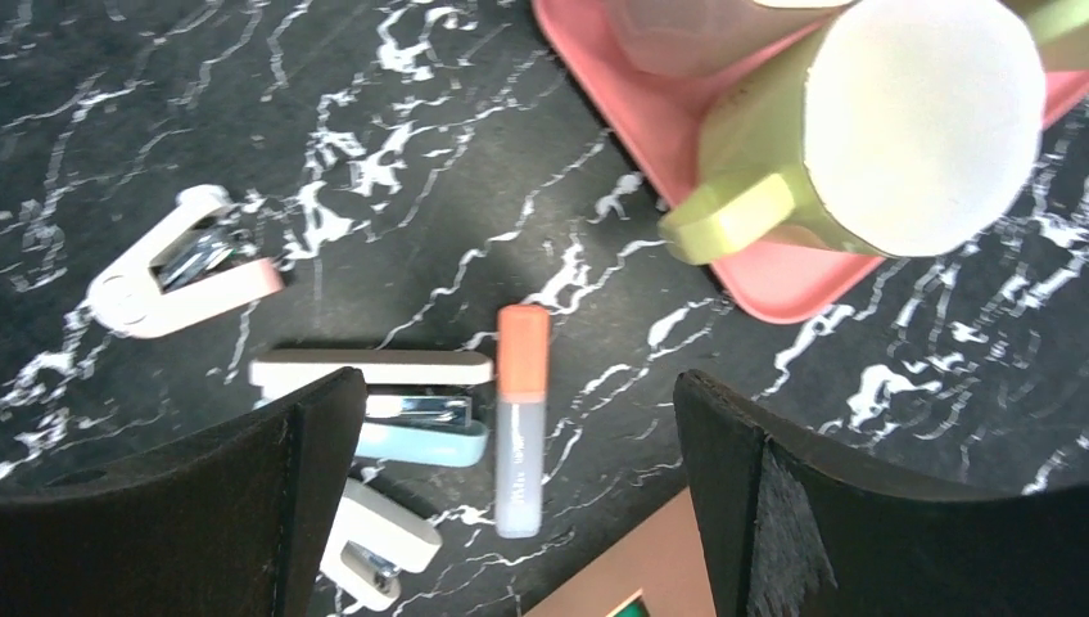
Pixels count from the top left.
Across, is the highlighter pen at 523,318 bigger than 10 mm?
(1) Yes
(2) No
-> 1
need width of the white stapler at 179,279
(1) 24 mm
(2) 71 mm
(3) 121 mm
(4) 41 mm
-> 4
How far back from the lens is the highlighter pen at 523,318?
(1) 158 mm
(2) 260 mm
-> 2
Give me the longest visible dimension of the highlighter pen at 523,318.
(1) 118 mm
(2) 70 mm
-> 1
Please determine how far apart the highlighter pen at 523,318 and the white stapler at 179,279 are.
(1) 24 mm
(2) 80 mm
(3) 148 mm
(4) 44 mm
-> 3
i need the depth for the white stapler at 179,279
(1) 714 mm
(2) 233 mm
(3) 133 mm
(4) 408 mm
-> 2
